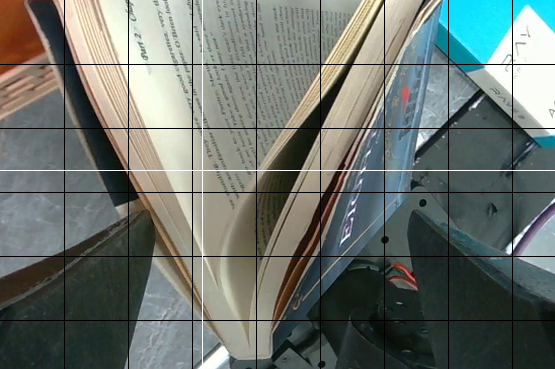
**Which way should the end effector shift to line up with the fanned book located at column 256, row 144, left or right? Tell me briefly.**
Left.

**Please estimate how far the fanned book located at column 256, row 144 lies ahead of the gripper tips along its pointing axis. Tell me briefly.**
4.6 centimeters more.

